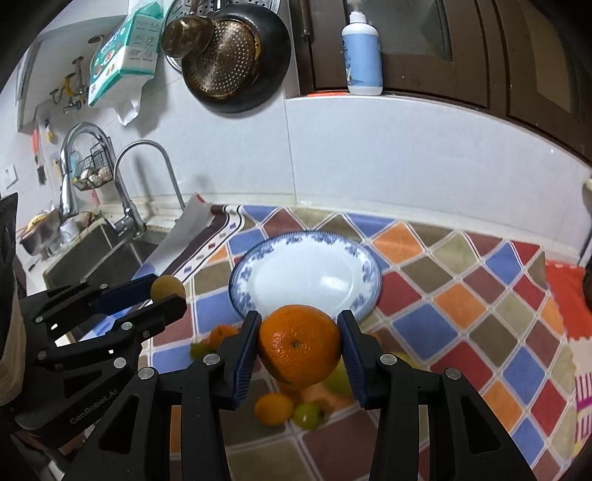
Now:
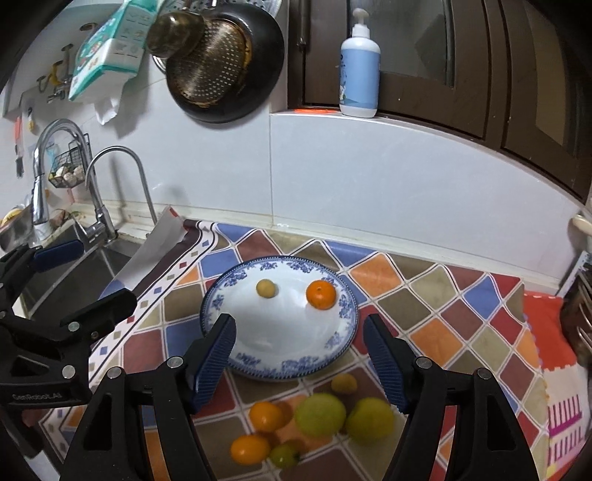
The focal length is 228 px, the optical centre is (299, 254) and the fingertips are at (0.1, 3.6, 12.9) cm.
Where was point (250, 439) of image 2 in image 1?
[274, 398]
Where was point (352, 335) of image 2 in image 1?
[376, 297]
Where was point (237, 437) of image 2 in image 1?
[261, 396]
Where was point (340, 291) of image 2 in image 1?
[363, 258]
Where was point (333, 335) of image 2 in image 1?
[357, 297]
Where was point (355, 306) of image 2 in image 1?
[378, 272]
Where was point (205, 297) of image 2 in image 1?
[234, 270]
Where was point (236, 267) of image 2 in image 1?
[263, 242]
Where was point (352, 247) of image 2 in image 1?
[372, 218]
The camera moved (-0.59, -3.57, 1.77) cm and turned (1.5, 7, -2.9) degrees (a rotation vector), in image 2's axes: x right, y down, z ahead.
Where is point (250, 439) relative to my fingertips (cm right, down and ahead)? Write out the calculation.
Same point in image 1: (274, 398)
Lens distortion: too large to triangulate
Depth by eye ≈ 15.5 cm
Right of the camera ≈ -4.5 cm
Down from the camera ≈ 17.0 cm
Offset = (right, down, depth) − fingertips = (-4.5, 17.0, 15.5) − (0.1, 3.6, 12.9) = (-4.6, 13.4, 2.6) cm
Between the fingers? no
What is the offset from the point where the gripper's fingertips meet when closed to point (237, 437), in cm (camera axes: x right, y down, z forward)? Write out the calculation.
Same point in image 1: (261, 396)
Lens distortion: too large to triangulate
Depth by eye ≈ 15.8 cm
Right of the camera ≈ -5.8 cm
Down from the camera ≈ 17.4 cm
Offset = (right, down, depth) − fingertips = (-5.8, 17.4, 15.8) − (0.1, 3.6, 12.9) = (-5.9, 13.8, 2.9) cm
Between the fingers? no
